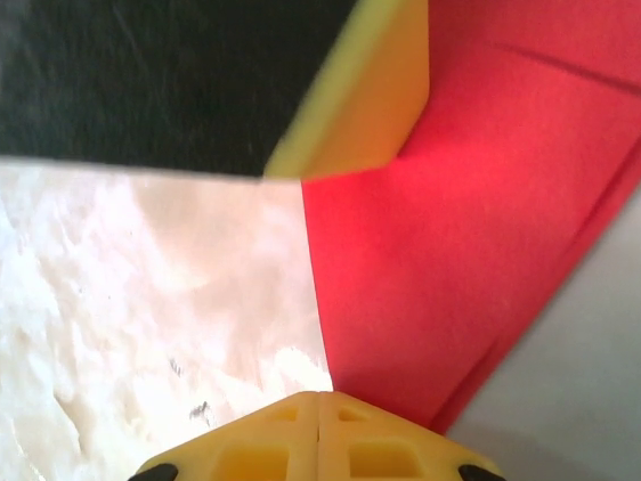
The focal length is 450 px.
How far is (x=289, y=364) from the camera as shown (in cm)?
10.1

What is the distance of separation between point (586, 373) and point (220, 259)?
82 mm

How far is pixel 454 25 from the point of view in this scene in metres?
0.084

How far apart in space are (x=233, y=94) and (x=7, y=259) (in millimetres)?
172

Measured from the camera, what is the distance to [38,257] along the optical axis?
0.527ft

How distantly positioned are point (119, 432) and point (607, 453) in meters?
0.124

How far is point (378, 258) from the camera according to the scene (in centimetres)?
9.2

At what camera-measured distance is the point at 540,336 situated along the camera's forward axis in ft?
0.247

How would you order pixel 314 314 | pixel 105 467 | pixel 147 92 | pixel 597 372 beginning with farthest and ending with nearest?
pixel 105 467 > pixel 314 314 > pixel 597 372 > pixel 147 92

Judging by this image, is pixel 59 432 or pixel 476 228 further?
pixel 59 432

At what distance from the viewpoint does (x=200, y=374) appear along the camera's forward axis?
0.378 feet

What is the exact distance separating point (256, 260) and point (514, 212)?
5.9 centimetres

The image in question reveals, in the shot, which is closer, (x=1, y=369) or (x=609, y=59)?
(x=609, y=59)

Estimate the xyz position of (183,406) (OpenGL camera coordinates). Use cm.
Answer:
(-3.6, -4.4, -11.8)

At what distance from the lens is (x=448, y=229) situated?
8.4 centimetres

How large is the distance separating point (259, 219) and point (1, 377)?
0.137 meters

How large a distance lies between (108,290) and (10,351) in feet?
0.215

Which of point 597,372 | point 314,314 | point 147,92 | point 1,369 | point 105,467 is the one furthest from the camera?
point 1,369

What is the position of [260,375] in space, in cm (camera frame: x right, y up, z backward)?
(-1.4, -3.2, -10.5)

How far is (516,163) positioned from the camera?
78mm

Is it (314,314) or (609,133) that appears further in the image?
(314,314)

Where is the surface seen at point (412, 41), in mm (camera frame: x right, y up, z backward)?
(13, 27, -61)

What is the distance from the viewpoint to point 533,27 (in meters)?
0.077
